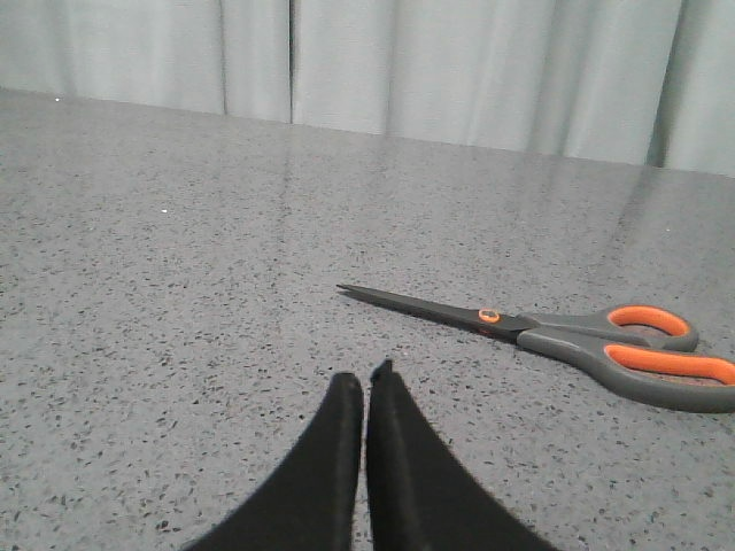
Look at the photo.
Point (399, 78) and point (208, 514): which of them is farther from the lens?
point (399, 78)

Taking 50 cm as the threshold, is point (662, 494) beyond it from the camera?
No

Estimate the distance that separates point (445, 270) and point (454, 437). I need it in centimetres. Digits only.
14.2

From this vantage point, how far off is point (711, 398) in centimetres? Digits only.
25.1

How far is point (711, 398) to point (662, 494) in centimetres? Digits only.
6.8

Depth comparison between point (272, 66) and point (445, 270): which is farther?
point (272, 66)

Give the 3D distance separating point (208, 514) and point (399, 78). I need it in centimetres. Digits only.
50.9

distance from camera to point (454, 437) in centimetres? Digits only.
21.9

